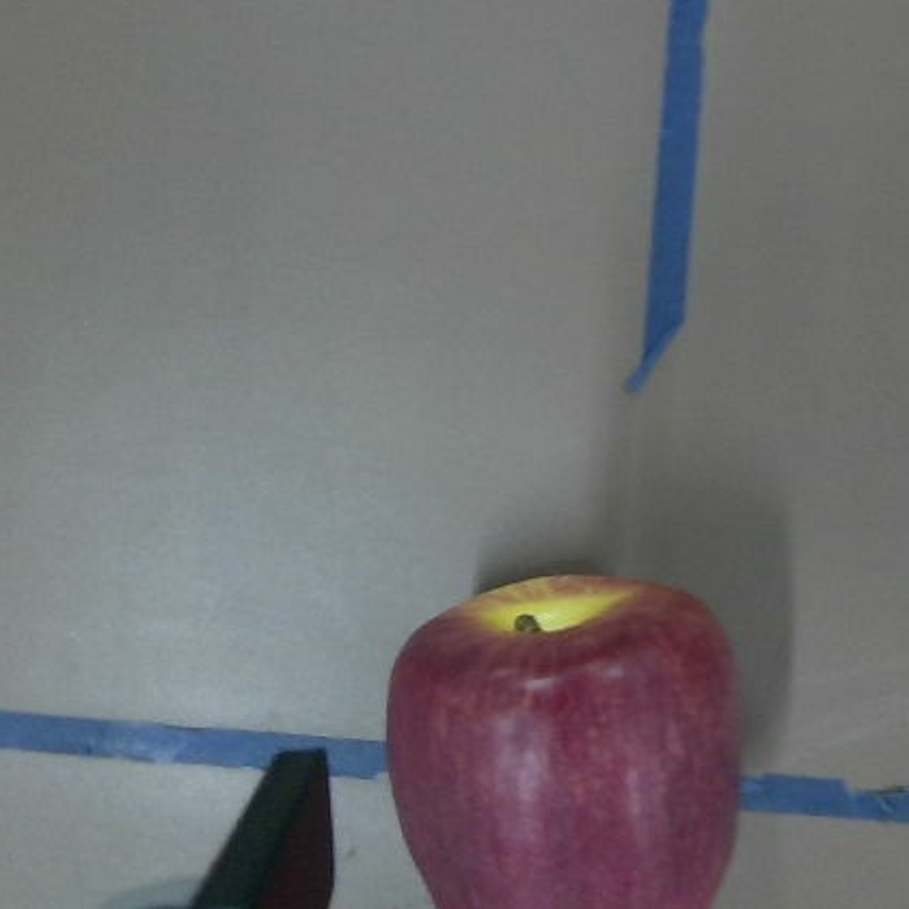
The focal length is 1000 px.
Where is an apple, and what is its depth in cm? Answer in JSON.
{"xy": [562, 707], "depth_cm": 19.4}
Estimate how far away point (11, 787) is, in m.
0.26
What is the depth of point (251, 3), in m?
0.25
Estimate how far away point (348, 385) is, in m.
0.25
